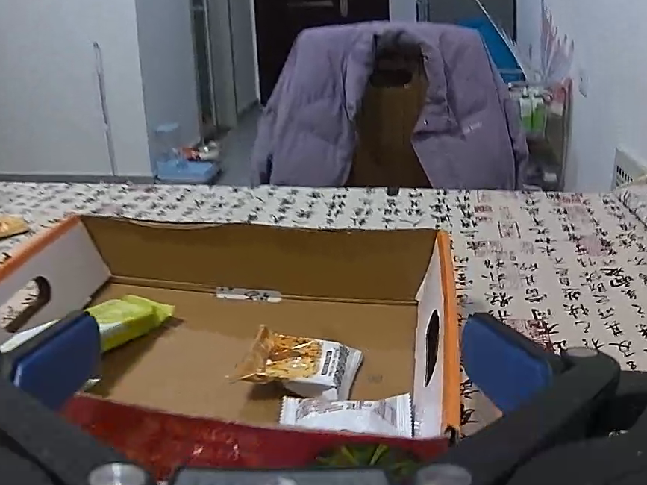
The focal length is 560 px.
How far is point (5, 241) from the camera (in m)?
0.61
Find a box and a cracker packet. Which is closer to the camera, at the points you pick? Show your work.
Box: at (378, 292), depth ~ 44.6 cm
Cracker packet: at (308, 365), depth ~ 34.8 cm
Comparison: 34.8 < 44.6
Closer to the camera: cracker packet
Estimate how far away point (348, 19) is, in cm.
462.2
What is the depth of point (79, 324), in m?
0.12
